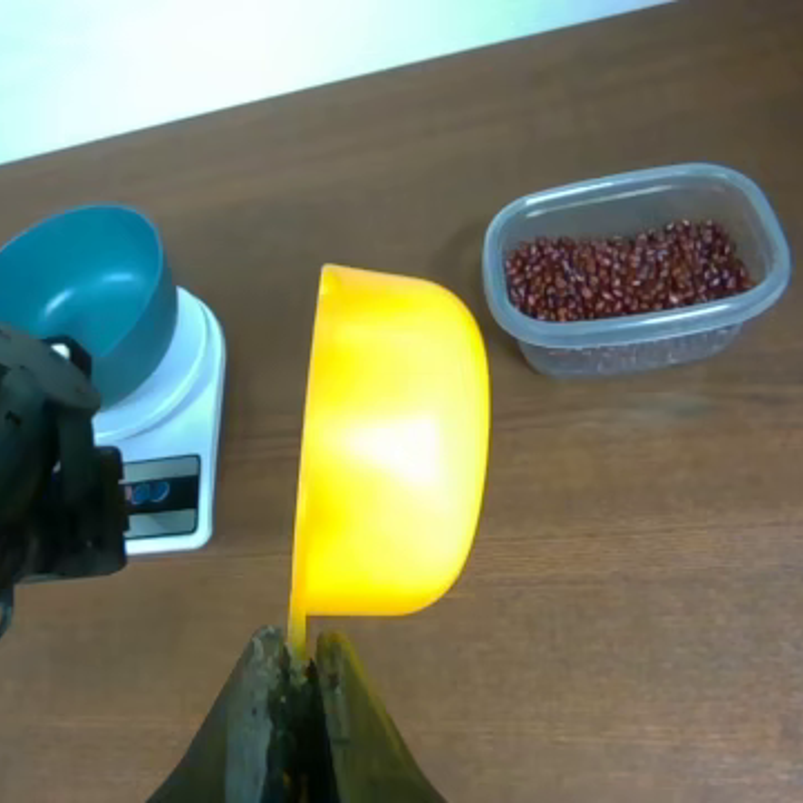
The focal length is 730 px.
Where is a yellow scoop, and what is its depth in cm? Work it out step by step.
Location: (395, 398)
Opposite edges: (302, 460), (482, 476)
Size in pixels = √((482 - 302)² + (476 - 460)²) = 181 px
Actual size ≈ 2.7 cm
Depth = focal length · actual size / size in pixels = 730 · 2.7 / 181 = 10.9 cm
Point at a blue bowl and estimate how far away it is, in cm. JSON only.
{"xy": [74, 282], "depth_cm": 57.6}
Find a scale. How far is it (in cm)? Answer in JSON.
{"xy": [159, 424], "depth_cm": 51.4}
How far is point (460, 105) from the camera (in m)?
0.65
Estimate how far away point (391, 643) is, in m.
0.41
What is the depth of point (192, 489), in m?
0.48
